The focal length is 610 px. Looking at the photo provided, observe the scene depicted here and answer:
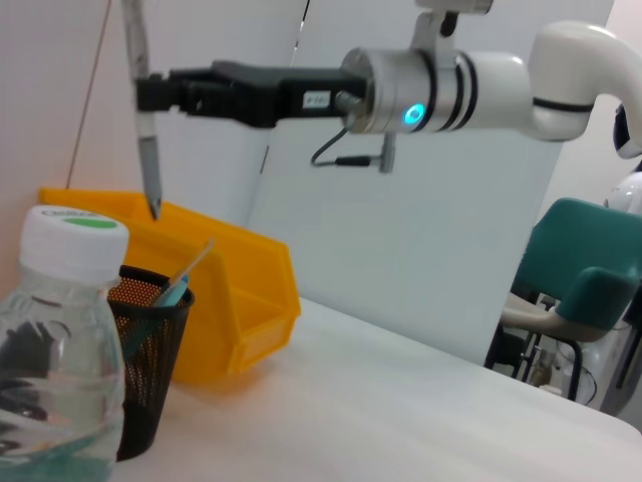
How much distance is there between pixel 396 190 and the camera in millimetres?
881

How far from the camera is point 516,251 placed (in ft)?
2.74

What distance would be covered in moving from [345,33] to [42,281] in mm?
777

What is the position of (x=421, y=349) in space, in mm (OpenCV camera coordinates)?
(147, 145, 834)

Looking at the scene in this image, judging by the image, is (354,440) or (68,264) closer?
(68,264)

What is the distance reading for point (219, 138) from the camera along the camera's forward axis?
2.615 ft

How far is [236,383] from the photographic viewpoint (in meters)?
0.55

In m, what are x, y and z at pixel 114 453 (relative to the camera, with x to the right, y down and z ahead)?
(-0.071, 0.075, 0.221)

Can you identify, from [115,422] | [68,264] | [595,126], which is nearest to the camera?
[68,264]

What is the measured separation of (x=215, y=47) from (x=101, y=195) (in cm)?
23.8

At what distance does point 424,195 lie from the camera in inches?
34.17

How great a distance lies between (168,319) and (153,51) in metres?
0.35

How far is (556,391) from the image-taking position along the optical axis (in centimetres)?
213.0

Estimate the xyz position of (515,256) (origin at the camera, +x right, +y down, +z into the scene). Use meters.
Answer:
(0.275, 0.018, 0.837)

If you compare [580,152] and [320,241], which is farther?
[580,152]

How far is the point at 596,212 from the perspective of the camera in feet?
5.41

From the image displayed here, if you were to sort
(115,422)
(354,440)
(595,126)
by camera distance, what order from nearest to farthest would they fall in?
1. (115,422)
2. (354,440)
3. (595,126)

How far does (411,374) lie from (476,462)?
0.623ft

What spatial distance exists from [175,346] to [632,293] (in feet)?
4.32

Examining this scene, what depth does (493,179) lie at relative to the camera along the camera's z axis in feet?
2.75

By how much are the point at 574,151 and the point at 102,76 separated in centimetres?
209.3

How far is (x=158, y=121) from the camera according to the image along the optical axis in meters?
0.66

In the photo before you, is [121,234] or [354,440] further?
[354,440]
